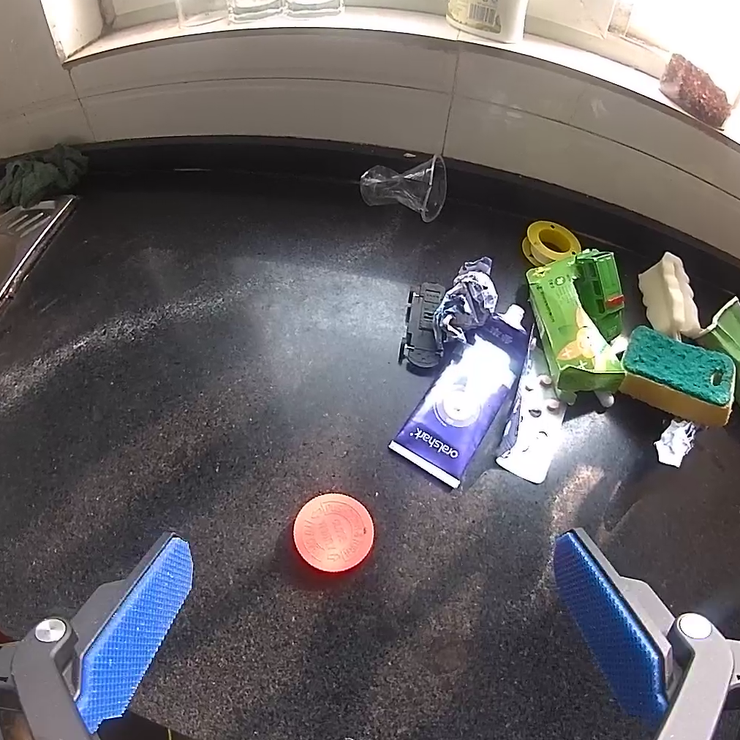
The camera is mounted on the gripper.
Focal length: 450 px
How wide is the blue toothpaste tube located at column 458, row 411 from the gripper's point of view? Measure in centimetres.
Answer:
5.0 cm
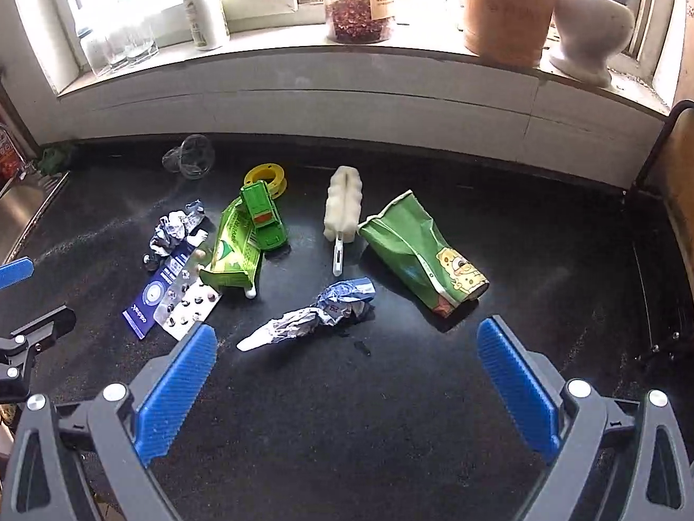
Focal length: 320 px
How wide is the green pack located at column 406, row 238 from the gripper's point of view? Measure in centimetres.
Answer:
5.8 cm
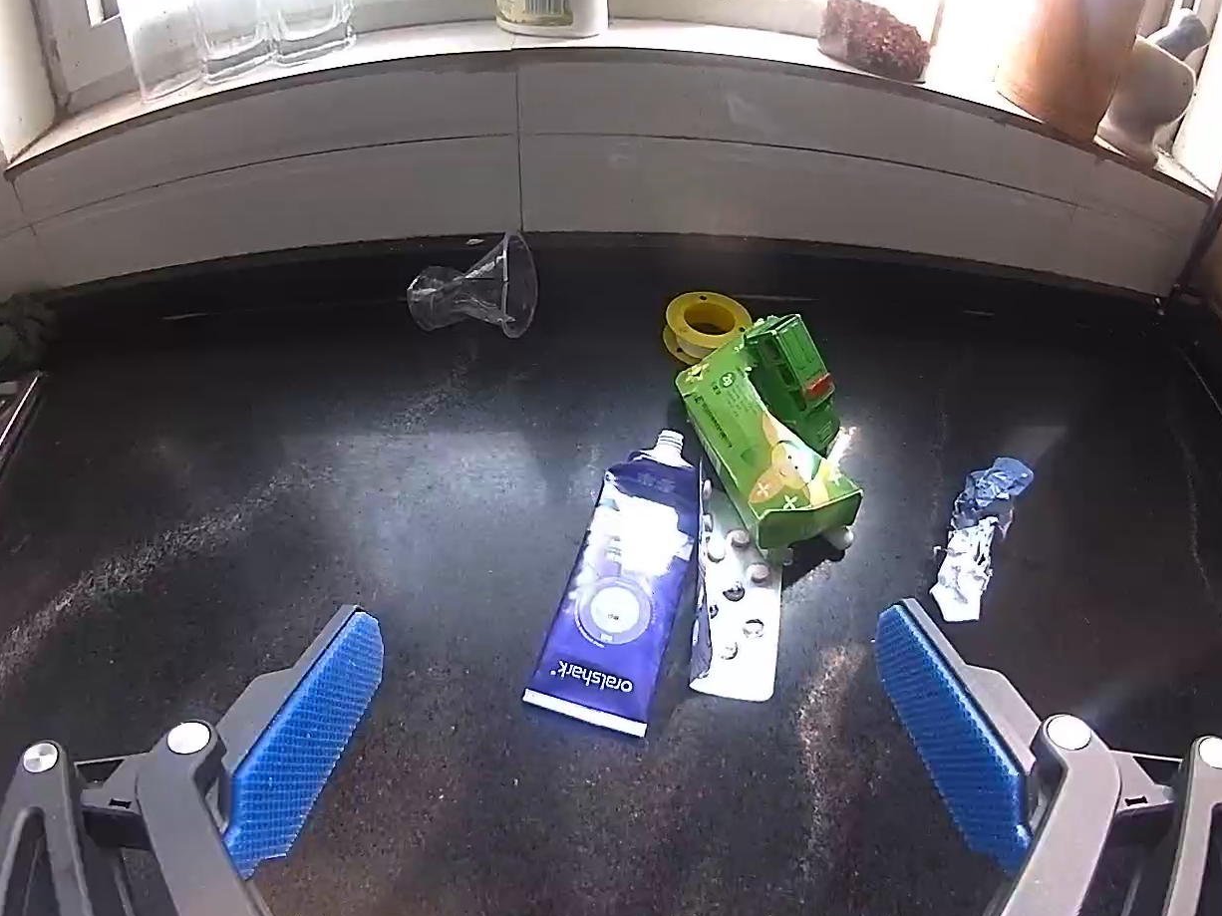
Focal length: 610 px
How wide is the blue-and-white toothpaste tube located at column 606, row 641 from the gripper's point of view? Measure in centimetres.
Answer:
5.1 cm
